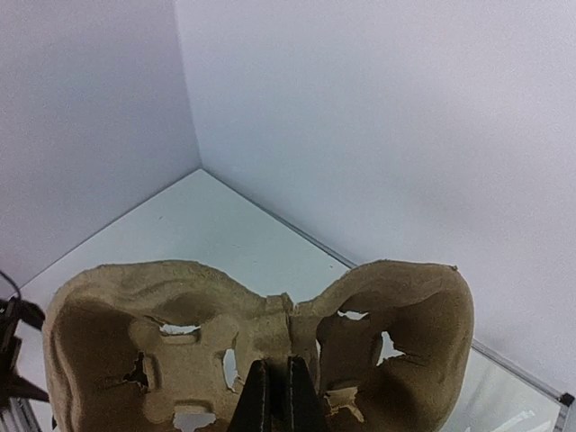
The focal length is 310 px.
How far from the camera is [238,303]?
101 millimetres

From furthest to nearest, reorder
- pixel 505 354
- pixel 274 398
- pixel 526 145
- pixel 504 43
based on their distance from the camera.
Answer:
pixel 505 354
pixel 526 145
pixel 504 43
pixel 274 398

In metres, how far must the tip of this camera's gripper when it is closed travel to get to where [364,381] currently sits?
0.075

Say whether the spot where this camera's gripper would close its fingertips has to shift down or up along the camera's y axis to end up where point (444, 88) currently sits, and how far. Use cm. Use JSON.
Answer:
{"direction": "up", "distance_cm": 20.9}

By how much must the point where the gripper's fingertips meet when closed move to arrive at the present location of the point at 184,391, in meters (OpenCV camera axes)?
(-0.047, 0.032, 0.035)

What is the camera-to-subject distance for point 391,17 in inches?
12.46

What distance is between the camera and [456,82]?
0.306 metres

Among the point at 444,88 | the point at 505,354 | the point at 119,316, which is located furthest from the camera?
the point at 505,354

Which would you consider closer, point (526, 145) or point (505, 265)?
point (526, 145)

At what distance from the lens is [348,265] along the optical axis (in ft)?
2.099

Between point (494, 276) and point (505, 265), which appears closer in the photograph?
point (505, 265)

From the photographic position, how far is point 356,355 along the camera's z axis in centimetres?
14.0

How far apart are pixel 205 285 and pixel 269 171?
586 millimetres

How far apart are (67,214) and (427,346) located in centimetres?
77.4

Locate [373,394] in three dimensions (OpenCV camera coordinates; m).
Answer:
(0.049, 0.095, 0.142)

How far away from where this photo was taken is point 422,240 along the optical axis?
1.577ft

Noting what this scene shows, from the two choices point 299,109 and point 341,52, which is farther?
point 299,109

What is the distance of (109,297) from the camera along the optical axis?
0.100 metres

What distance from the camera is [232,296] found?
10.1 centimetres

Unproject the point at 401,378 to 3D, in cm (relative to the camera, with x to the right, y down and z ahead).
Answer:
(6.2, 8.4, 13.7)

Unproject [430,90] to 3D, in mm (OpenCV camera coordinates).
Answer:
(188, -159, 338)

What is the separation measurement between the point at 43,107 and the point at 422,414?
0.723m

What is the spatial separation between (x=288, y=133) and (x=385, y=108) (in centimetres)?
21.2

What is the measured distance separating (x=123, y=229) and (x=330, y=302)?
0.747m

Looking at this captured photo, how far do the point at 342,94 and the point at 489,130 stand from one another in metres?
0.221

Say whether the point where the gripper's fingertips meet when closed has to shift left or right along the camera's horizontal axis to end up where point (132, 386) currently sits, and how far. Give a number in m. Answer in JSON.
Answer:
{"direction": "left", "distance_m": 0.073}

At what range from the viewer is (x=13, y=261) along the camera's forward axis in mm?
543
